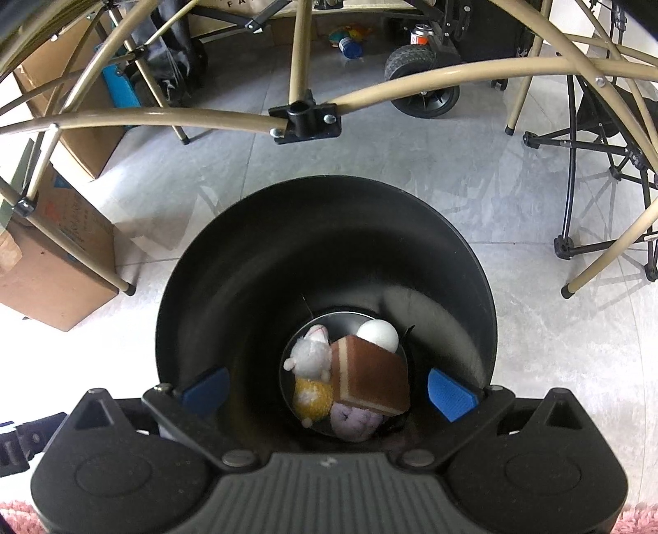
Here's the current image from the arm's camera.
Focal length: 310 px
> Say the depth of pixel (94, 291). [centimeters]
About 46.8 cm.
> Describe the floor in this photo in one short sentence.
The floor is covered in large, light grey tiles.
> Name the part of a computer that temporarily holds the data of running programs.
RAM (main memory)
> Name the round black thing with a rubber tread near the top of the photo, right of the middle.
A wheel
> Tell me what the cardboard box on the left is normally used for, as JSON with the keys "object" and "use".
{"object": "cardboard box", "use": "storing or shipping things"}
> From the camera, how far is the white ball near (378, 335), in centimeters?
About 38.1 cm.
> How far does the black round bin near (230, 296) lie from the point of view of this shot, in centimeters?
About 24.9 cm.
